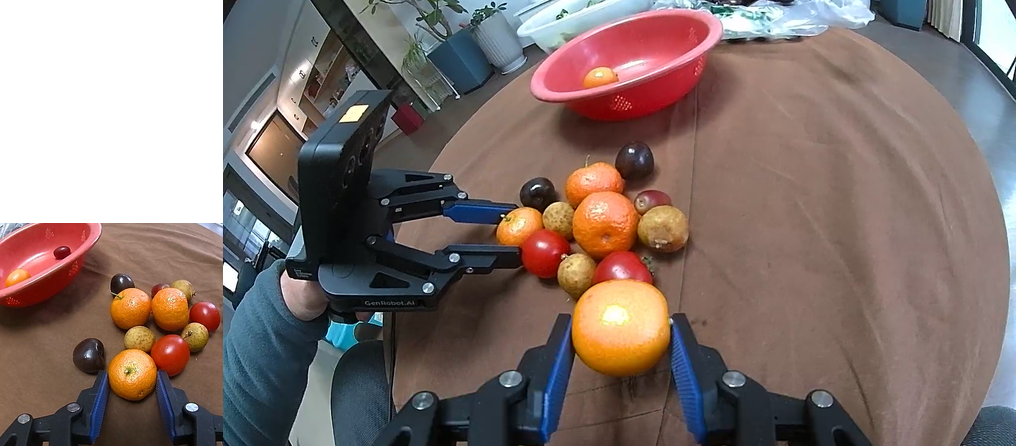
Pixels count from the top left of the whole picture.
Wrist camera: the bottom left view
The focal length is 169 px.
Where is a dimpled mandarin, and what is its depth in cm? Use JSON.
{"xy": [132, 374], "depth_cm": 11.1}
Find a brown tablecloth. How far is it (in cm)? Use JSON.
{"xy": [191, 239], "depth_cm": 27.3}
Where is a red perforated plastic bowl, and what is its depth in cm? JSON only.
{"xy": [33, 239], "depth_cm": 21.9}
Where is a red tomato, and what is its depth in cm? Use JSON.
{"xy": [170, 354], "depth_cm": 12.2}
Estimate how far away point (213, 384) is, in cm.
13.4
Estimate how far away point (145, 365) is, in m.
0.115
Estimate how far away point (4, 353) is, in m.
0.144
